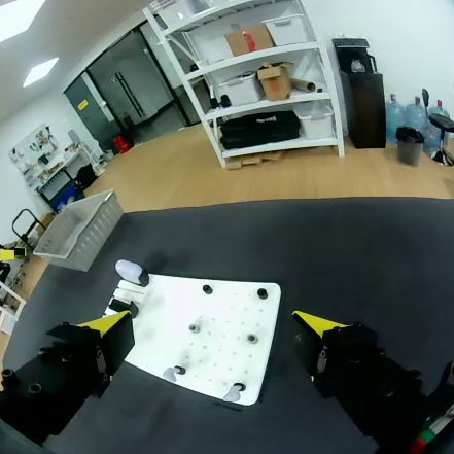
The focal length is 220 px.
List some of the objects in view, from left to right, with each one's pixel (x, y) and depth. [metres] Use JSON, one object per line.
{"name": "white plastic storage bin", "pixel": [74, 238], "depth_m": 0.658}
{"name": "white pegboard", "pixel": [210, 336], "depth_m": 0.262}
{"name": "white plastic storage bin", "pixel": [244, 89], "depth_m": 1.388}
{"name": "black duffel bag", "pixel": [251, 130], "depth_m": 1.795}
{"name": "cardboard box", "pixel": [275, 80], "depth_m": 1.222}
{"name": "white plastic storage bin", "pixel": [315, 117], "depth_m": 1.431}
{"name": "black cabinet", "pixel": [362, 92], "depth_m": 1.137}

